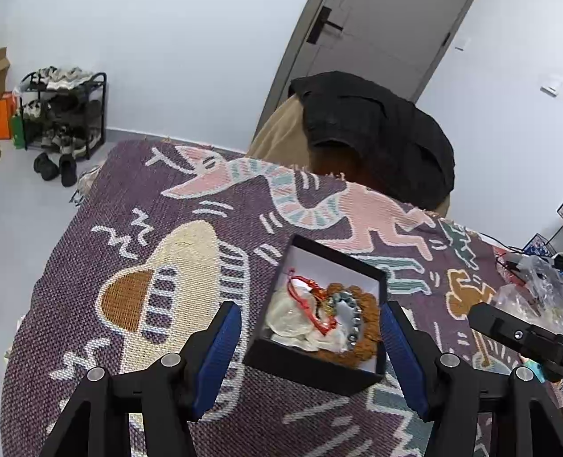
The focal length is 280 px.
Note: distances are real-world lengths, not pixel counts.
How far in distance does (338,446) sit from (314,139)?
1.675ft

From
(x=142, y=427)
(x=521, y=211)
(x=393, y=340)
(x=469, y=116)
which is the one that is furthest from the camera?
(x=469, y=116)

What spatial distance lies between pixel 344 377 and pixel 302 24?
1565 mm

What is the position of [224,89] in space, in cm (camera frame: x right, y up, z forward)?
(-34.7, 80.6, 143.0)

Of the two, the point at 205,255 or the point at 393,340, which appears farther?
the point at 205,255

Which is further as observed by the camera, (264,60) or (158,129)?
(158,129)

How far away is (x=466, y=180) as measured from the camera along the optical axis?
106.4 centimetres

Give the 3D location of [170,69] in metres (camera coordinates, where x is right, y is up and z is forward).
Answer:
(-0.655, 0.907, 1.293)

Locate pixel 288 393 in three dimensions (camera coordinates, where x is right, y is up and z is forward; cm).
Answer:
(0.3, -13.9, 20.3)

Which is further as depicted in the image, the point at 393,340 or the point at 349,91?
the point at 349,91

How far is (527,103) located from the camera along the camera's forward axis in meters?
0.715

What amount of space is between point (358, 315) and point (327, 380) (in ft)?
0.206

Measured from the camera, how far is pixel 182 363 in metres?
0.076

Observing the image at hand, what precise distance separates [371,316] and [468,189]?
46.27 inches

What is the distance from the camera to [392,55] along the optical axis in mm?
1300

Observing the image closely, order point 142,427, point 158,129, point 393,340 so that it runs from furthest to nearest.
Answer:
point 158,129, point 142,427, point 393,340

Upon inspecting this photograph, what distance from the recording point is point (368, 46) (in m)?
1.268

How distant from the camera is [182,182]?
0.345 meters

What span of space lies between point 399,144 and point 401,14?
1203 mm

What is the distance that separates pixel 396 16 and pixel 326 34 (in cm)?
43.8

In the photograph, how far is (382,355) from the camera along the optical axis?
19.3cm

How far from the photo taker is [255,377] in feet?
0.674

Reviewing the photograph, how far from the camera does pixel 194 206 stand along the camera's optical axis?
0.327 metres
